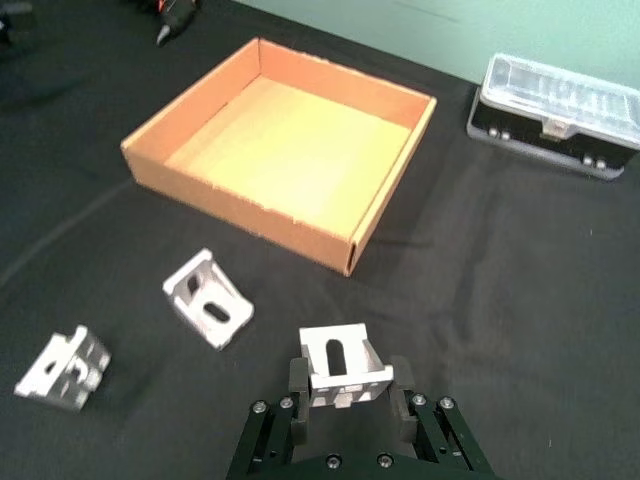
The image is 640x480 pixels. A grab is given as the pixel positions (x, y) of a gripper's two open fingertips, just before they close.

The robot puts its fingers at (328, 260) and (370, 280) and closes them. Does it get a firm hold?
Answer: No

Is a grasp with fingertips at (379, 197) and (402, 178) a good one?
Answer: No

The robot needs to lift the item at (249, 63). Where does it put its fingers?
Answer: [[373, 180], [409, 195]]

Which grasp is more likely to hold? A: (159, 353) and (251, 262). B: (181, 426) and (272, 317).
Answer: A

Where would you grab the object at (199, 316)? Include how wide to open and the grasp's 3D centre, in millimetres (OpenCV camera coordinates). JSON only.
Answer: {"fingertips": [[168, 340], [236, 265]], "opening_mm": 67, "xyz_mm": [-76, 40, 260]}

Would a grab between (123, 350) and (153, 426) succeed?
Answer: No

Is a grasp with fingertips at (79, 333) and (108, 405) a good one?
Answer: Yes

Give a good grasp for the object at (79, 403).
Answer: [[35, 455], [124, 315]]

